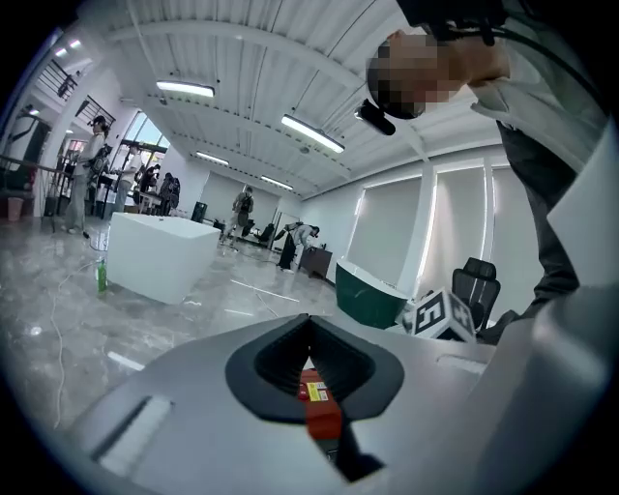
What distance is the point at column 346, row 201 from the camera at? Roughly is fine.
380 centimeters

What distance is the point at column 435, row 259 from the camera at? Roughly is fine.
171 centimeters

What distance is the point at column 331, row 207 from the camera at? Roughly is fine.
439 centimeters

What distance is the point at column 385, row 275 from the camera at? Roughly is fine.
243 centimeters

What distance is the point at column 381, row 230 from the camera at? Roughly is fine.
273 centimeters

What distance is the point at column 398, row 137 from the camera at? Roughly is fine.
189 centimeters

